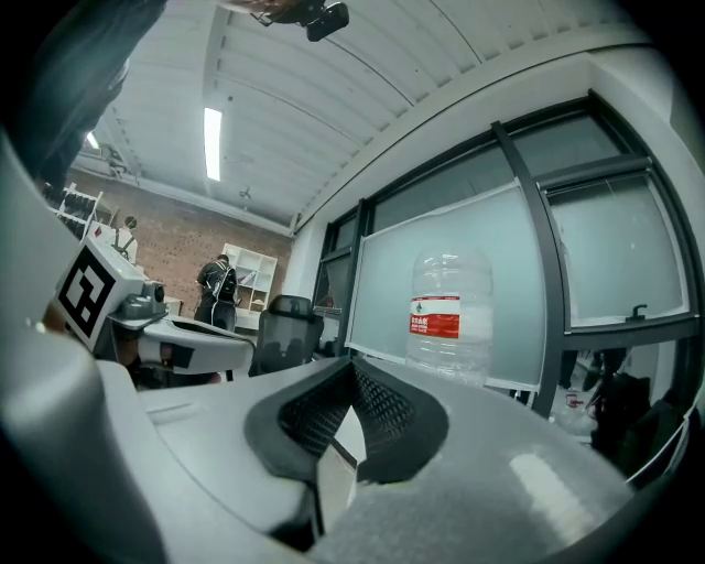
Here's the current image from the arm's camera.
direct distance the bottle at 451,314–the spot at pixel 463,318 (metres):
0.029
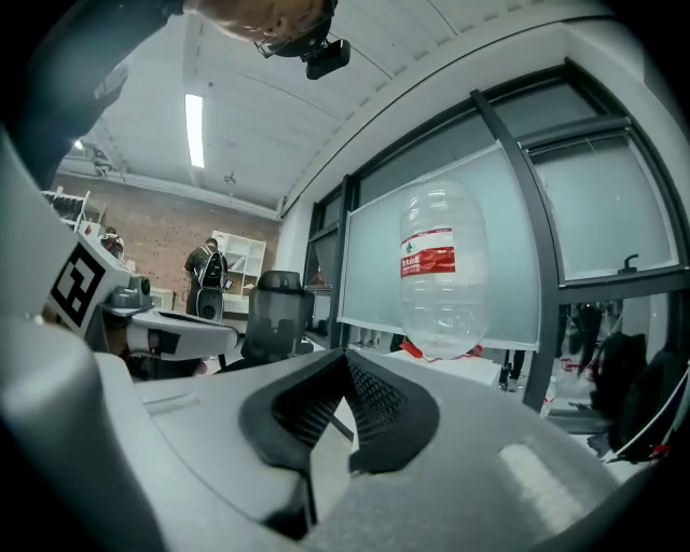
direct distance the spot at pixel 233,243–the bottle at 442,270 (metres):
3.169
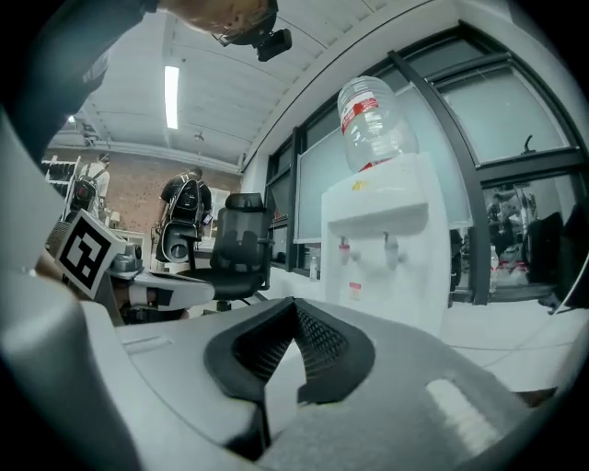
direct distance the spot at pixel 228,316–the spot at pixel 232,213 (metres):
1.229
